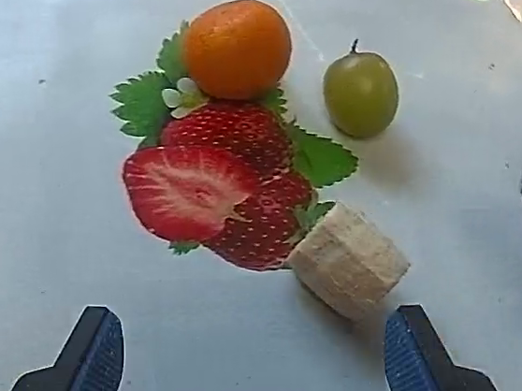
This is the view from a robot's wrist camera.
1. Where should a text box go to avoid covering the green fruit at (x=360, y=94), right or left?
Left.
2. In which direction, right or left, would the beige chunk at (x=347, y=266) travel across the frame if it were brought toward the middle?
Left.
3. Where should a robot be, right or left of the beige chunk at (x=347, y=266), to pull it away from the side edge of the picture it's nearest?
Left.
